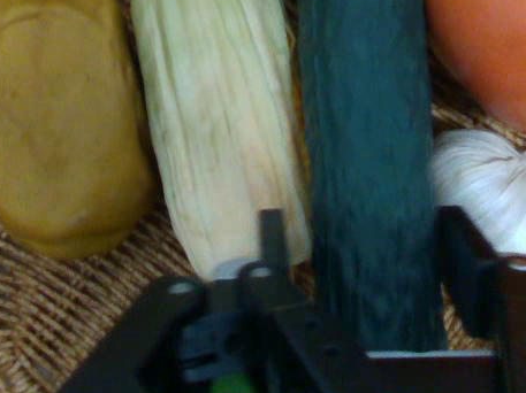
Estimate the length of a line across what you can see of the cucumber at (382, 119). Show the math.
True size ≈ 3.6 cm
Edge pixels: (305, 124), (431, 116)
Apparent size = sqrt((431 - 305)^2 + (124 - 116)^2) = 126 px
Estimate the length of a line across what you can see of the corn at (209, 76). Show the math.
True size ≈ 4.7 cm
Edge pixels: (144, 87), (291, 64)
Apparent size = sqrt((291 - 144)^2 + (87 - 64)^2) = 149 px
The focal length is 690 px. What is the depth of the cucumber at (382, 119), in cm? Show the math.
Depth = focal length * true size / apparent size = 690 * 3.6 / 126 = 19.7 cm
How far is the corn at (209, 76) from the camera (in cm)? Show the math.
Depth = focal length * true size / apparent size = 690 * 4.7 / 149 = 21.8 cm
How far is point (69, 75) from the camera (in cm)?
21.5
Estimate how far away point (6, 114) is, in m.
0.214
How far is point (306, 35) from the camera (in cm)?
21.2
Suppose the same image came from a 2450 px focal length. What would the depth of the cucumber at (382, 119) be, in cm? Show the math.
Depth = focal length * true size / apparent size = 2450 * 3.6 / 126 = 70.0 cm
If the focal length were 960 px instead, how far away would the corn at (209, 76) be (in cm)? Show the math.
Depth = focal length * true size / apparent size = 960 * 4.7 / 149 = 30.3 cm
